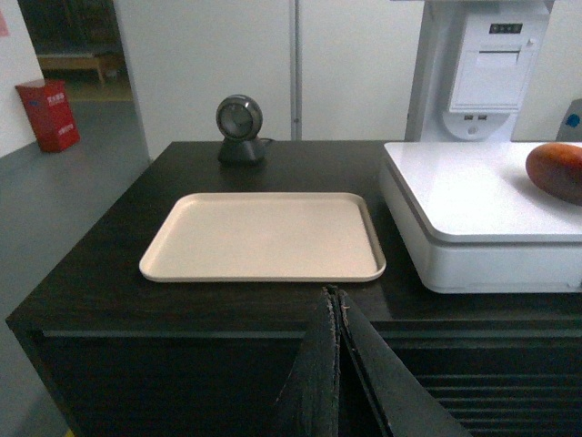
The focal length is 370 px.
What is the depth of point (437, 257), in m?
0.370
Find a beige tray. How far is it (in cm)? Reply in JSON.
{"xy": [225, 237], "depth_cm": 51.2}
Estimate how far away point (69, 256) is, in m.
0.479
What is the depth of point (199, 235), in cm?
51.6
